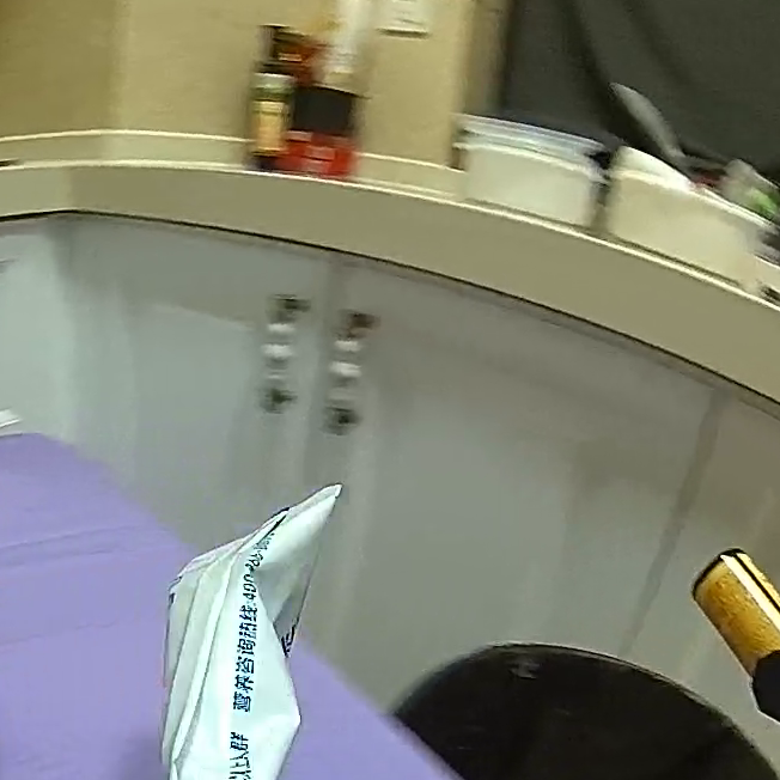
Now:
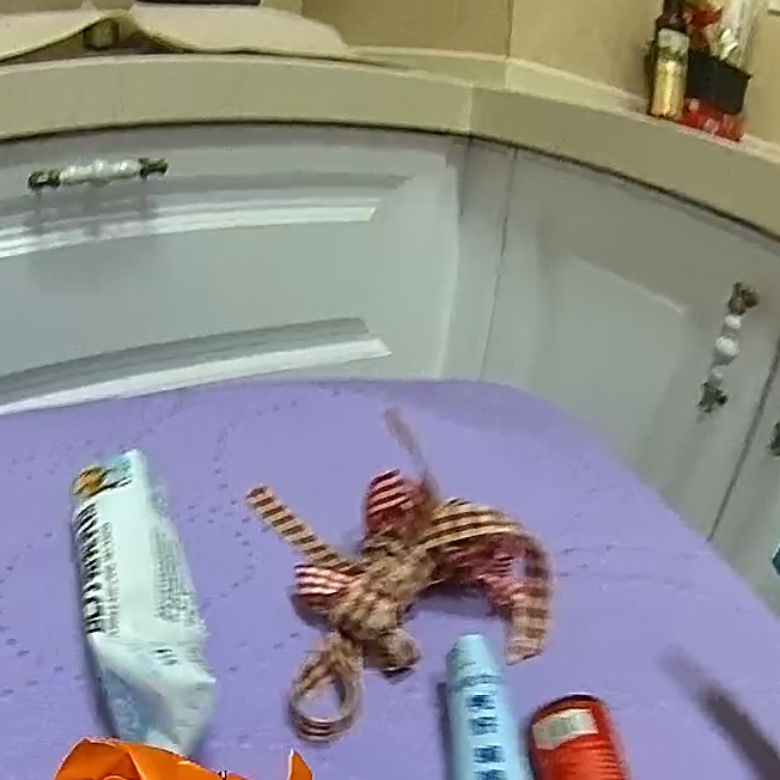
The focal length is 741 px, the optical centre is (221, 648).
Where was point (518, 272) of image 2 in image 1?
[115, 325]
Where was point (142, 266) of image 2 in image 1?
out of view
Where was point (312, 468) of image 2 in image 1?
out of view
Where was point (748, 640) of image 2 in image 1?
[160, 580]
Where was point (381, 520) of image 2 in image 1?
out of view
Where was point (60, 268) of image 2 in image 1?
out of view
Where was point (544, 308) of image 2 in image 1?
[139, 353]
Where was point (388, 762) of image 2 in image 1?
out of view
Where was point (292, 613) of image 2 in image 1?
out of view
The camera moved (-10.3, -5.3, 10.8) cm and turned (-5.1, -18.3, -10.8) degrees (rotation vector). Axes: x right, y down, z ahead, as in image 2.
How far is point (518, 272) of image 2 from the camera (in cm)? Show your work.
Match in image 1: (115, 325)
Lens distortion: too large to triangulate
Depth by eye ≈ 66.3 cm
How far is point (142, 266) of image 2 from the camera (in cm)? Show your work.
Match in image 1: out of view, so can't triangulate
Depth by eye ≈ 60.6 cm
